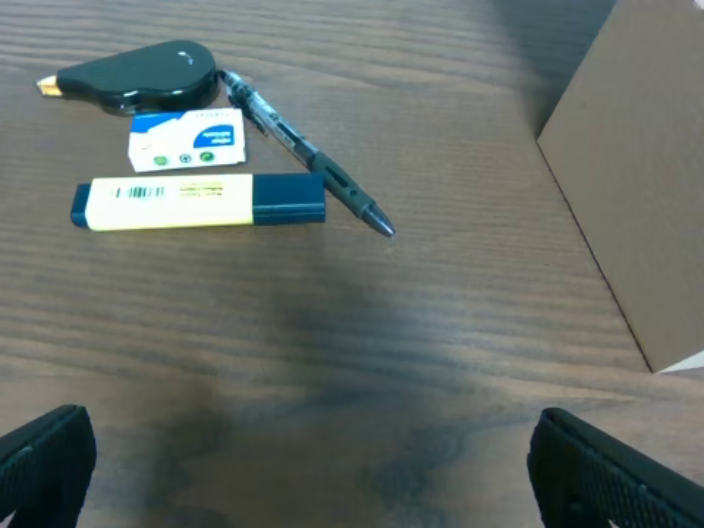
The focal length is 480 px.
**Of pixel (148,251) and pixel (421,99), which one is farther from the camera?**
pixel (421,99)

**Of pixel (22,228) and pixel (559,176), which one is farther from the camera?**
pixel (559,176)

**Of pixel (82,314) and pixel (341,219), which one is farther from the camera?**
pixel (341,219)

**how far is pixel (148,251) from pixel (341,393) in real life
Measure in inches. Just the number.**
4

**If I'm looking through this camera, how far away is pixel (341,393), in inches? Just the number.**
7

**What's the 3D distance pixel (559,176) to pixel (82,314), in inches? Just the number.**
9

